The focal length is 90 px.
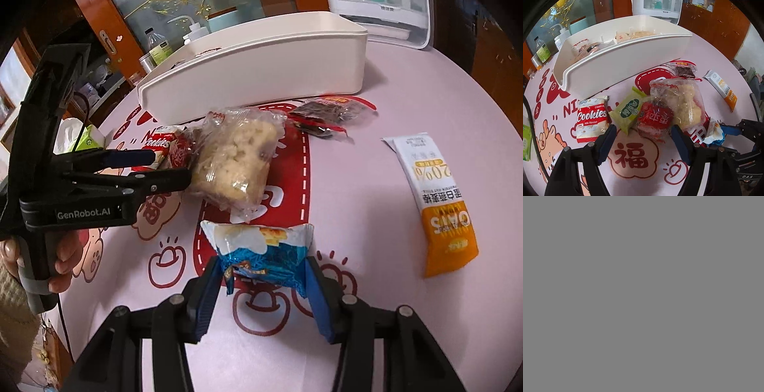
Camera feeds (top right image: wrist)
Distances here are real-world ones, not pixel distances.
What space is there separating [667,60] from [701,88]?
0.350ft

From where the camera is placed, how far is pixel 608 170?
110 millimetres

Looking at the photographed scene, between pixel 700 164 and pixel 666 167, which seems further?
pixel 666 167

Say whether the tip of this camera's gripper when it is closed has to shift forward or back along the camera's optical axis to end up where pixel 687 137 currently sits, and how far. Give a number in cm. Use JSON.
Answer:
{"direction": "back", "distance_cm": 4.9}

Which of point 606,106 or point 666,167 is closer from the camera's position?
point 666,167

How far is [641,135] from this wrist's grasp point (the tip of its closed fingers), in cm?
1.5

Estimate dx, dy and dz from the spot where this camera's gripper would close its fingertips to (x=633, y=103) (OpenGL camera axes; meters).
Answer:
(-0.015, 0.032, -0.017)

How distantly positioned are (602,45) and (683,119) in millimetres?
164

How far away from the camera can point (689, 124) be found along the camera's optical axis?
11.7cm

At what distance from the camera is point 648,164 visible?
118 millimetres

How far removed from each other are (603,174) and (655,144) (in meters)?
0.100

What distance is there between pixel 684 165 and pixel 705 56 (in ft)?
1.171

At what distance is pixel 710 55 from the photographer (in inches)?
10.82

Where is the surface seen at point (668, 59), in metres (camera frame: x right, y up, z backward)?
(0.064, 0.106, -0.207)

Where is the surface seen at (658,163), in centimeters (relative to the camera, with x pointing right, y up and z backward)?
(2.4, -9.4, -11.8)

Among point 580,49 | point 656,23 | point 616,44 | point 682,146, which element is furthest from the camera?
point 656,23

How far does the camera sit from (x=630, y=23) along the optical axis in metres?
0.261

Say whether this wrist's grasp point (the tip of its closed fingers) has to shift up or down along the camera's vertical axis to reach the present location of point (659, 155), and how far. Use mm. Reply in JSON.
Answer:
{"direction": "down", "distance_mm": 47}

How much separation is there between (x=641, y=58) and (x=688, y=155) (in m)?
0.164

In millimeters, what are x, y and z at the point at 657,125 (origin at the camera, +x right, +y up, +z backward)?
(18, -29, -109)

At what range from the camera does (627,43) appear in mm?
115

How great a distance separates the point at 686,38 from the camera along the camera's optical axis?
0.520 ft

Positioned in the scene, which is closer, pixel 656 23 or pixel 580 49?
pixel 580 49

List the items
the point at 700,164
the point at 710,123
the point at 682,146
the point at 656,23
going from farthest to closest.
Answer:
the point at 656,23 → the point at 710,123 → the point at 682,146 → the point at 700,164

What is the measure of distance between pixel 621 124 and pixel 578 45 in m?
0.291

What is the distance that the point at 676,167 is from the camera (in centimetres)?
11.4

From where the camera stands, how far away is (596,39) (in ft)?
0.809
